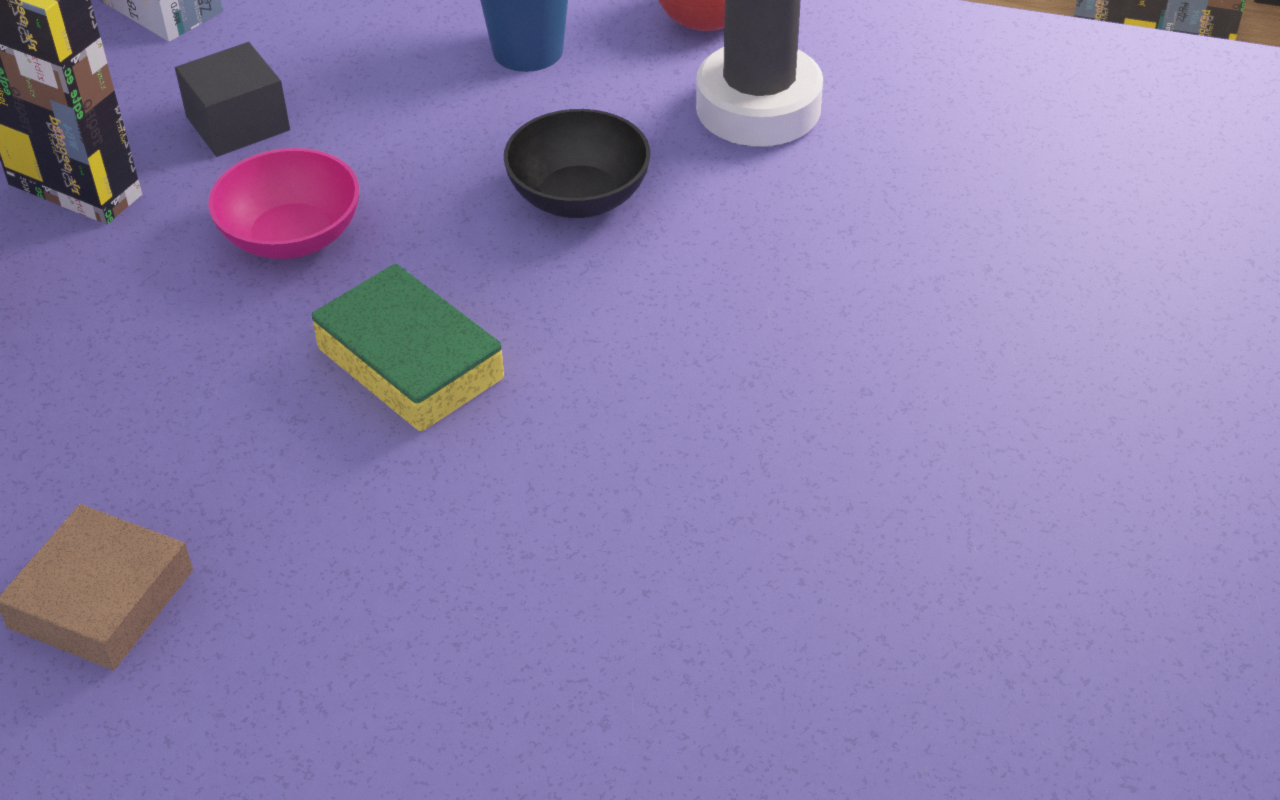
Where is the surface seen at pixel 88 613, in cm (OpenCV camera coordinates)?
(-31.2, 12.1, 104.1)

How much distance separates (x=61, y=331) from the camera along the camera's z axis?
1.242 meters

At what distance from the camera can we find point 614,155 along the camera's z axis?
1.347 metres

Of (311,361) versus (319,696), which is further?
(311,361)

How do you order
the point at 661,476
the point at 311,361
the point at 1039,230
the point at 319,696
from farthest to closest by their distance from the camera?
the point at 1039,230, the point at 311,361, the point at 661,476, the point at 319,696

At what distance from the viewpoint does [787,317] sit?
124.3cm

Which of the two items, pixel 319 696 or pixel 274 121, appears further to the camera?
pixel 274 121

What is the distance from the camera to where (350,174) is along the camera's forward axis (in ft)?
4.266

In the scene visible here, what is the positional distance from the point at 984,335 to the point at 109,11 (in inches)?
30.36

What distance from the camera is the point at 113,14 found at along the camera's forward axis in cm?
150.3

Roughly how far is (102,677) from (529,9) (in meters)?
0.612

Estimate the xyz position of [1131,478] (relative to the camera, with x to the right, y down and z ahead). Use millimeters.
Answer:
(304, 49, 1139)

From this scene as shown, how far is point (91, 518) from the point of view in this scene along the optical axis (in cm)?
109.0

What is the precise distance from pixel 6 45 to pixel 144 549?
38.8 cm

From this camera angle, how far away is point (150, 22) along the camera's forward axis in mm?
1477

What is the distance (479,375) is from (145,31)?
509mm

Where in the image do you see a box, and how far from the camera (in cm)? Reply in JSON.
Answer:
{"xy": [95, 586], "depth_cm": 105.5}

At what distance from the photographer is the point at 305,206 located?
132.4cm
